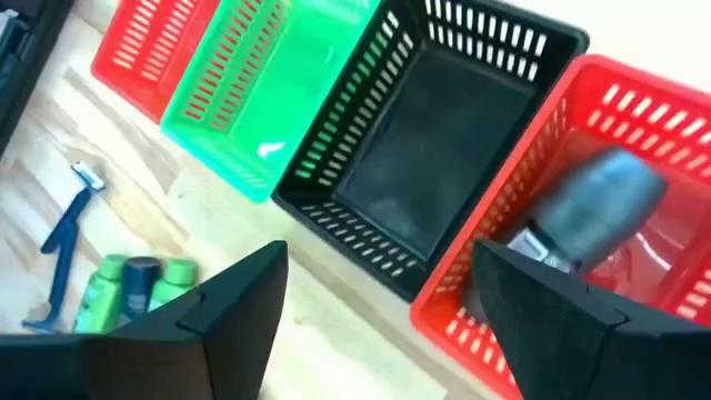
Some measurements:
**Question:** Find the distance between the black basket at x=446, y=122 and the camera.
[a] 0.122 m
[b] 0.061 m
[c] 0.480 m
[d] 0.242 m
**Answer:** d

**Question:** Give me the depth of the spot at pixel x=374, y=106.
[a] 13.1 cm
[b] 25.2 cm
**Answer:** b

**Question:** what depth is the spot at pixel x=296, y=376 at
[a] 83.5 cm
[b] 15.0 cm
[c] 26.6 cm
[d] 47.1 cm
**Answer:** c

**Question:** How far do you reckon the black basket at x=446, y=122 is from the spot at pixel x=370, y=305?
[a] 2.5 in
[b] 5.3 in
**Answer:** b

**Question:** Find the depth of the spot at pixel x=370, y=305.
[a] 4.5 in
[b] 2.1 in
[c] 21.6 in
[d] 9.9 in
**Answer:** d

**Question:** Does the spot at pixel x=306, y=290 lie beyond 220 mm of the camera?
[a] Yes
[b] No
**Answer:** a

